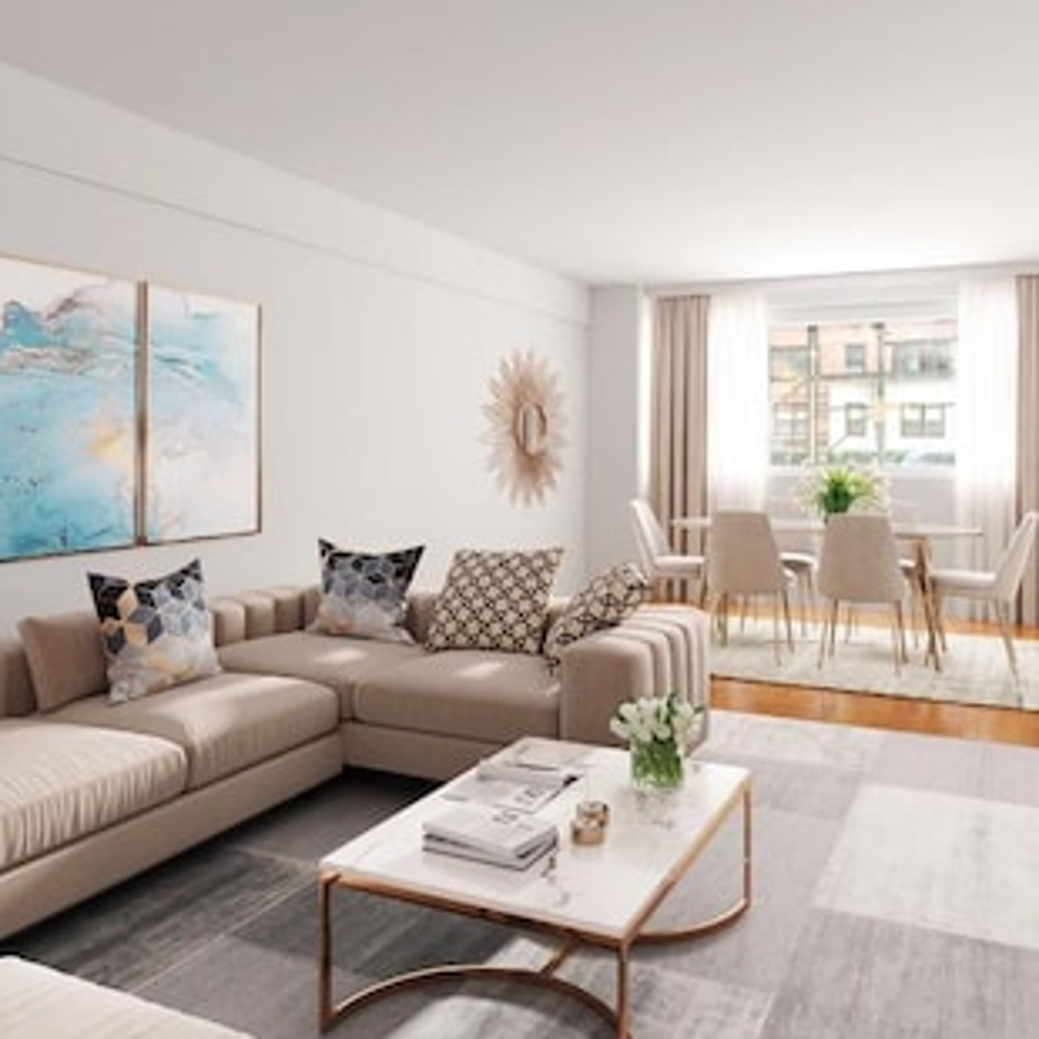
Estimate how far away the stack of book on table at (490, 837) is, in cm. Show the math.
Opposite edges: (425, 823), (556, 849)
True span ≈ 28.8 cm
Span in the image = √((556 - 425)² + (849 - 823)²) = 134 px
Focal length ≈ 960 px
Depth = focal length × true span / span in the image = 960 × 28.8 / 134 = 206.3 cm
